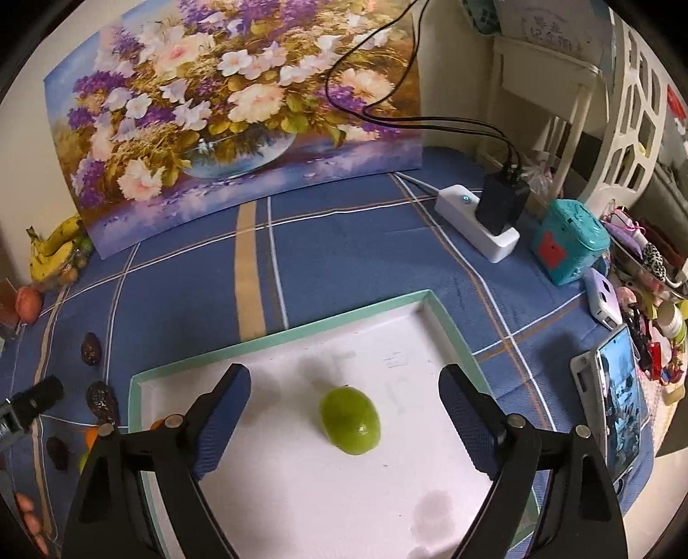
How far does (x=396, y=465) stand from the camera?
0.521ft

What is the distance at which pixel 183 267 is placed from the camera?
0.279 meters

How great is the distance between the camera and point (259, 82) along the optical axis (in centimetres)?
24.0

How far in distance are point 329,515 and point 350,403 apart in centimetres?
9.1

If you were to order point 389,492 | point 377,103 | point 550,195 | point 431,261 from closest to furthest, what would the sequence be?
point 389,492
point 431,261
point 377,103
point 550,195

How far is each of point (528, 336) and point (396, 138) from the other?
316mm

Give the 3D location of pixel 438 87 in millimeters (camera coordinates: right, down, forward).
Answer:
(171, -372, 340)

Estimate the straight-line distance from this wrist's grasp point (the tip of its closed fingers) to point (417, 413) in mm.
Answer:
93

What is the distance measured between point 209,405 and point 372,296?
18.3cm

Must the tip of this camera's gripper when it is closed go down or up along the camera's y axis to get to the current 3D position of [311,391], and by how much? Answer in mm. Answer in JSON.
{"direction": "down", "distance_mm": 39}

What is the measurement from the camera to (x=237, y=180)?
0.322 meters

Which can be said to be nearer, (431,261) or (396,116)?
(431,261)

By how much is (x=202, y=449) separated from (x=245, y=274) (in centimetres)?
22.0

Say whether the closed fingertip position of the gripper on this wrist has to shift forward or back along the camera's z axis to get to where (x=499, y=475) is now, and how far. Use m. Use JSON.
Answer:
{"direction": "back", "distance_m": 0.081}

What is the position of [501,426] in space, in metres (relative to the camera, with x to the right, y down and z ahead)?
(0.050, 0.041, 0.065)

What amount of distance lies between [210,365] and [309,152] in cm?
29.3

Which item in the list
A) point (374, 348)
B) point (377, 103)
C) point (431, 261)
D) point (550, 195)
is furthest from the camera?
point (550, 195)

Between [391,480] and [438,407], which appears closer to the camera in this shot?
[391,480]

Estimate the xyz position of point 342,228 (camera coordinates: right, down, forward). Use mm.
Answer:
(0, -78, 299)

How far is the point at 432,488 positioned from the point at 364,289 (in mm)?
183

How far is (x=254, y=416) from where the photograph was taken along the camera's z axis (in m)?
0.185

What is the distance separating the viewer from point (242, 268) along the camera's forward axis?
26.6 cm

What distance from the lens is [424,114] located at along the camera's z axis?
0.380 meters

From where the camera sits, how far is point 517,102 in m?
0.351

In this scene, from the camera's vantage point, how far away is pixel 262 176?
12.96 inches

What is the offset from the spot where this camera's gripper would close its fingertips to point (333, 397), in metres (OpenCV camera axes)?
(-0.007, 0.029, 0.032)

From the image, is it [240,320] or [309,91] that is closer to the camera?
[240,320]
